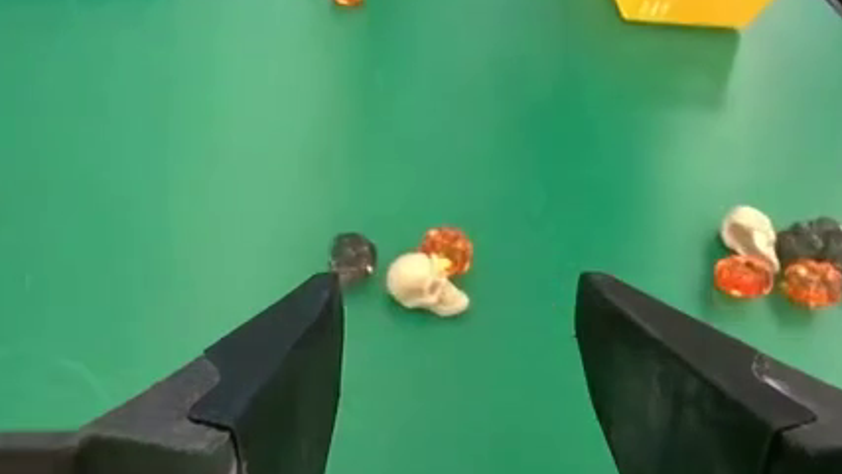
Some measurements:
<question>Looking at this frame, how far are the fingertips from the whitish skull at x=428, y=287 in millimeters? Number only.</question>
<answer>148</answer>
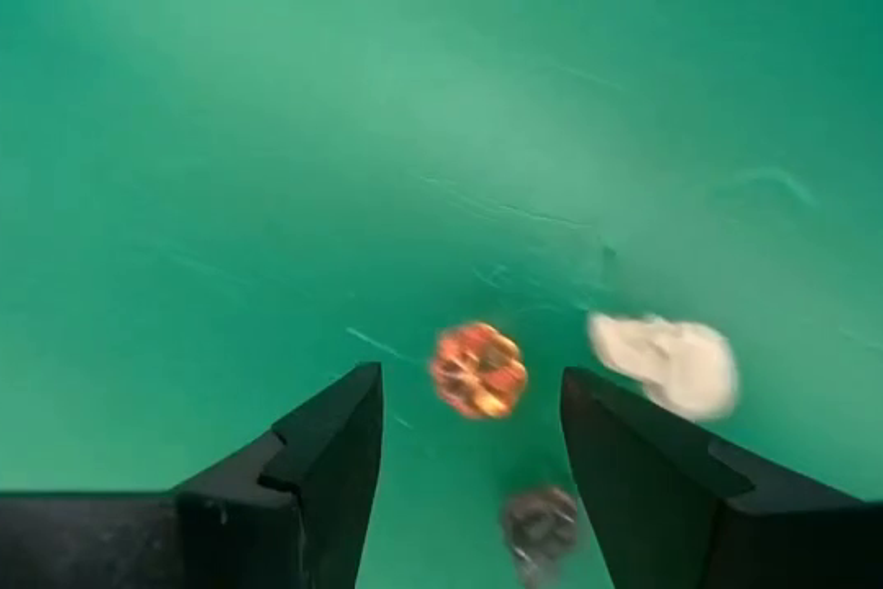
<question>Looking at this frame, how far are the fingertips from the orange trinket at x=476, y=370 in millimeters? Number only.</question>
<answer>31</answer>
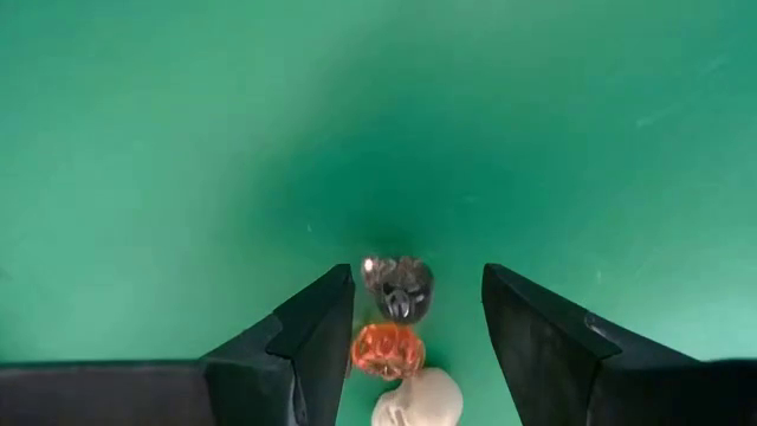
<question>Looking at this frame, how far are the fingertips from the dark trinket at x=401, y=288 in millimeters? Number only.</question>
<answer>9</answer>
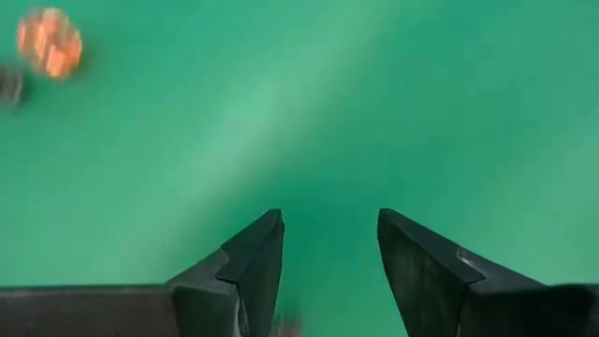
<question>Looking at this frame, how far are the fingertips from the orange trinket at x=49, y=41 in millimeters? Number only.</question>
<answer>154</answer>
